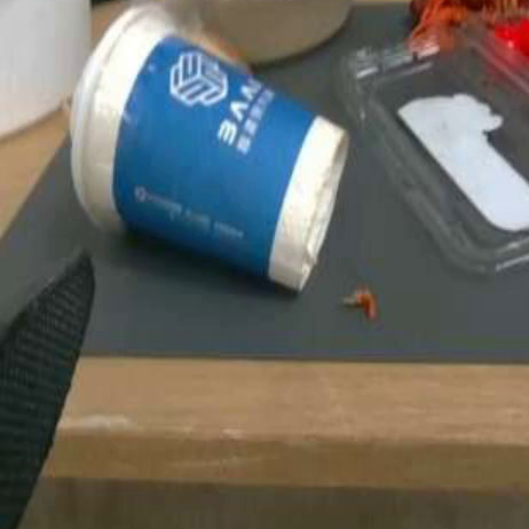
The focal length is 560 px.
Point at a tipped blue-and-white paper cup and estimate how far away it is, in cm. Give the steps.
Position in the image: (211, 147)
Endpoints: (73, 98), (339, 184)
Apparent size = sqrt((339 - 73)^2 + (184 - 98)^2) = 280 px
Real size: about 13.5 cm
Depth = focal length * real size / apparent size = 560 * 13.5 / 280 = 27.0 cm
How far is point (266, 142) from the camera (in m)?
0.254
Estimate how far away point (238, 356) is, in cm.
24.3
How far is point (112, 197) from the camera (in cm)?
27.0
